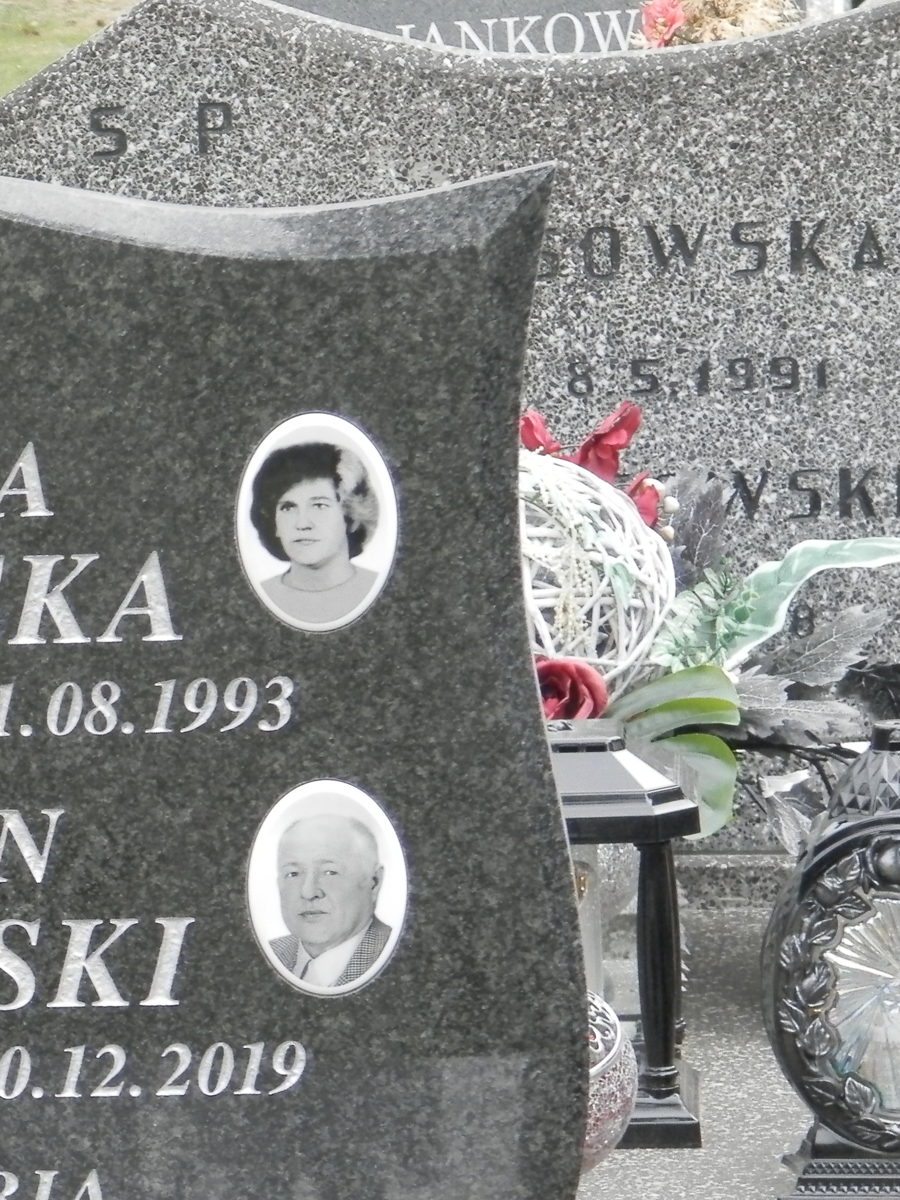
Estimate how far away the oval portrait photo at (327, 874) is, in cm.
409.3
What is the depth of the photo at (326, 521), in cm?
405.3
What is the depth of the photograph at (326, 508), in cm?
405.3
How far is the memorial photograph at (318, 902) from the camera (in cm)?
409.3
